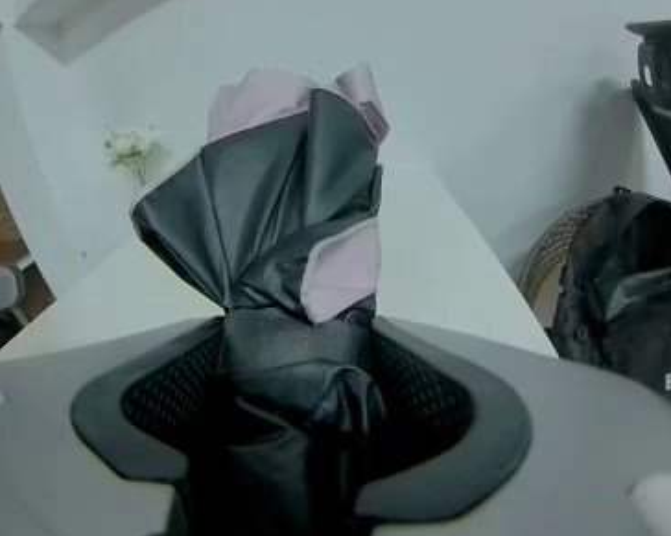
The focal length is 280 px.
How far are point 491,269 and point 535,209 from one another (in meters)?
0.45

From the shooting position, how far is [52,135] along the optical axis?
483 millimetres

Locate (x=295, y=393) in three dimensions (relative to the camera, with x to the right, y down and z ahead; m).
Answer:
(-0.013, 0.044, 0.098)

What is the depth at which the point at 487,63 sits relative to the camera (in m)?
0.45

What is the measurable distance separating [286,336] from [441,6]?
643 millimetres

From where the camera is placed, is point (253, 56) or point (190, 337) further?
point (253, 56)

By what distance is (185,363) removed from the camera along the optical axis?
0.09m

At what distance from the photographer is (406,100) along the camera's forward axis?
509 millimetres

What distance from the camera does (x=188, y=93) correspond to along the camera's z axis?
51.6 centimetres

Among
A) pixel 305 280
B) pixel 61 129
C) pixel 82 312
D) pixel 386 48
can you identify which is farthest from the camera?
pixel 61 129

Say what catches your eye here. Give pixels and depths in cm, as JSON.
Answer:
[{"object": "folded umbrella", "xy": [290, 218], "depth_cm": 10.2}]

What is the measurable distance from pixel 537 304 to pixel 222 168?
2.051 feet

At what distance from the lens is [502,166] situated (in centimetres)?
57.6

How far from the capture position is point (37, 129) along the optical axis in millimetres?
437

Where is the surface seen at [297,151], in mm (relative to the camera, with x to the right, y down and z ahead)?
(-15, -46, 104)

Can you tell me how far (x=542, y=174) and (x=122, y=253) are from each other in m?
1.04

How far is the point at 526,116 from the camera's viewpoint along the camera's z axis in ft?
1.65

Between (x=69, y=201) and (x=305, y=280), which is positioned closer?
(x=305, y=280)
